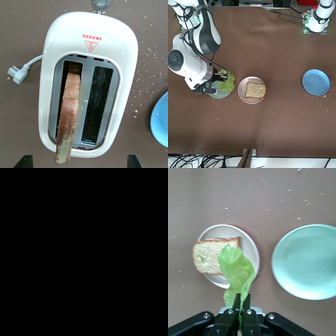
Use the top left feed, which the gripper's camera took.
The real width of the toast at (69, 117) is roughly 0.018 metres.
The maximum extent of the toast at (69, 117) is roughly 0.133 metres.
